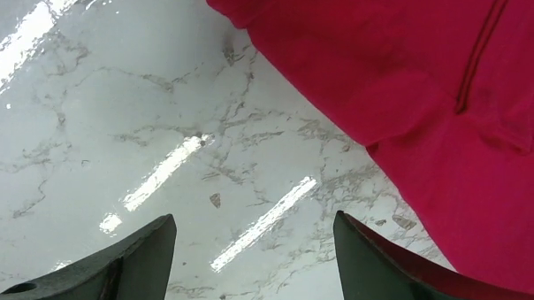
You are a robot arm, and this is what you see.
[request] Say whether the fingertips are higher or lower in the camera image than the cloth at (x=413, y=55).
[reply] lower
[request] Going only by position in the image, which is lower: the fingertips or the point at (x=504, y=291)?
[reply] the point at (x=504, y=291)
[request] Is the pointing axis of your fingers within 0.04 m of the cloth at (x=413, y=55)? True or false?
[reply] false
